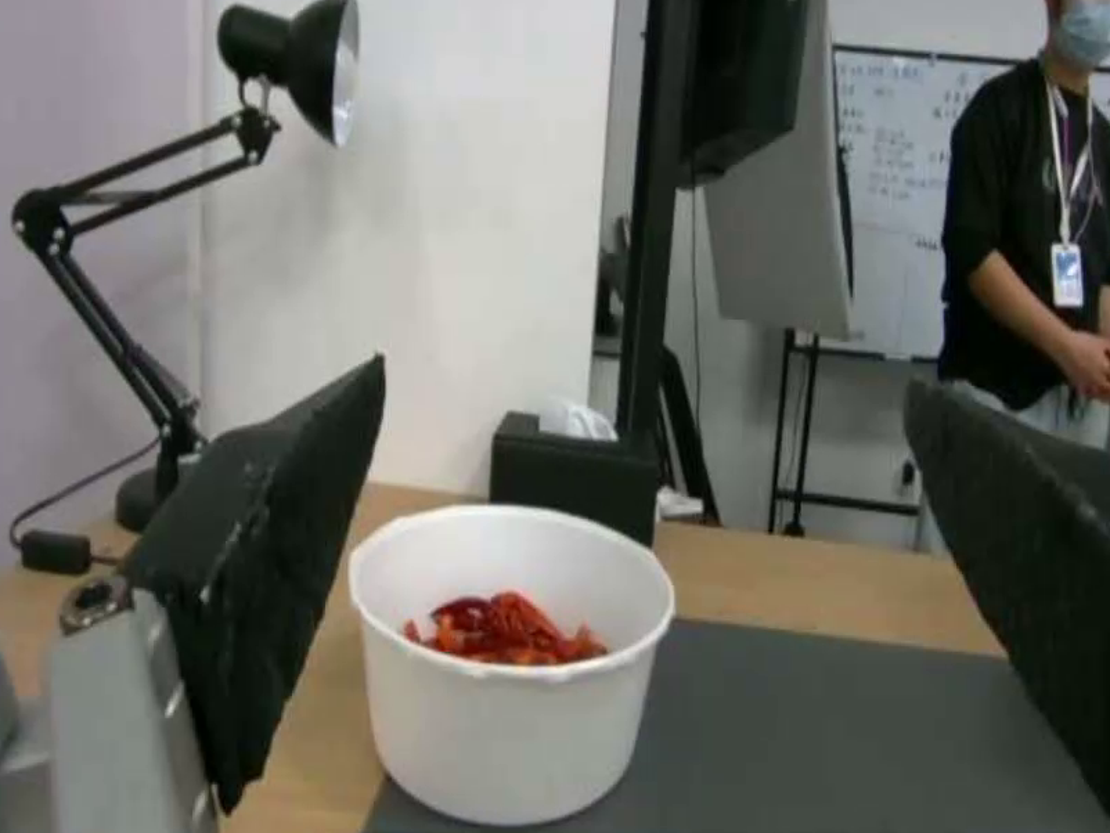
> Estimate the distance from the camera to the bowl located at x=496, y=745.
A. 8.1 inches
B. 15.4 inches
B
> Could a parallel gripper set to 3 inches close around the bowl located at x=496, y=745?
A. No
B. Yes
A
